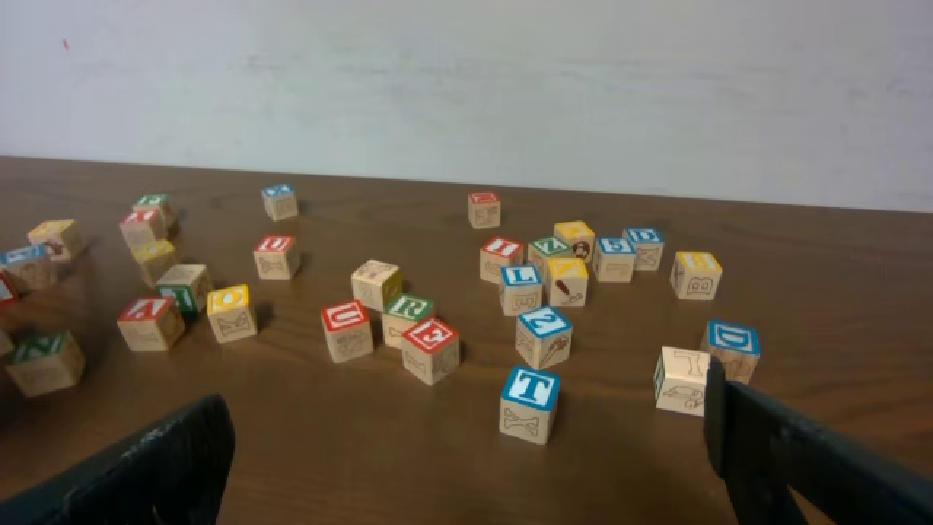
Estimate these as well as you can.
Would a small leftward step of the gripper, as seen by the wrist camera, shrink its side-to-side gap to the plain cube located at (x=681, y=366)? no
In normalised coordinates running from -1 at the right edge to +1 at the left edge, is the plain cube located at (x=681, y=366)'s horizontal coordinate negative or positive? negative
